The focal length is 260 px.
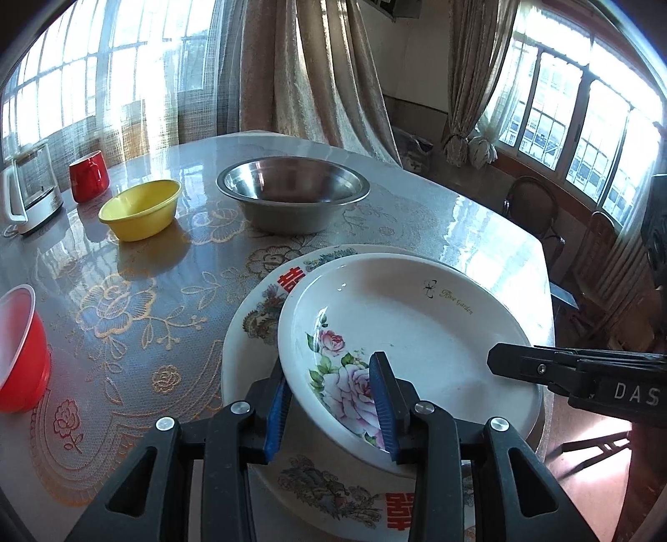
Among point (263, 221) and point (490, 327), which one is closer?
point (490, 327)

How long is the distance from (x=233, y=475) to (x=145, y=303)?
195 mm

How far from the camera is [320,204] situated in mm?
231

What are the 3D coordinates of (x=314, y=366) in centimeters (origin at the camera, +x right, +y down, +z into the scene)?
(-0.9, 3.8, 12.6)

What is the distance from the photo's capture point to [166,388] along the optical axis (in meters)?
0.136

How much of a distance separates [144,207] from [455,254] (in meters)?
0.431

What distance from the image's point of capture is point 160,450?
1.99 inches

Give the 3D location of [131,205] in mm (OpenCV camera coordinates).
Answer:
(-272, -117, 256)

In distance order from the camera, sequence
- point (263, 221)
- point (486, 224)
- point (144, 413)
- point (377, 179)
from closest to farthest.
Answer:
point (144, 413), point (263, 221), point (486, 224), point (377, 179)

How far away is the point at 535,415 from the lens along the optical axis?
0.295ft

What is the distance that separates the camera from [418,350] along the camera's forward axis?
15.3 cm

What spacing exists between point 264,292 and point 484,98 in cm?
222.6

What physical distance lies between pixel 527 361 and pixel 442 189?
1.748 feet

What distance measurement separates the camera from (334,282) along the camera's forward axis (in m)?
0.155

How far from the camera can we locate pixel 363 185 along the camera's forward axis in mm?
276

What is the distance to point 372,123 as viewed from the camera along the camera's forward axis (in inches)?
48.77

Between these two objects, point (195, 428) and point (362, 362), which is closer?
point (195, 428)

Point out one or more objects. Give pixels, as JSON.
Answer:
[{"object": "glass kettle", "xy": [29, 188]}, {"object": "red mug", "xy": [88, 175]}, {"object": "red bowl", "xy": [21, 355]}, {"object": "steel bowl", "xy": [292, 196]}, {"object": "yellow bowl", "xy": [142, 209]}]
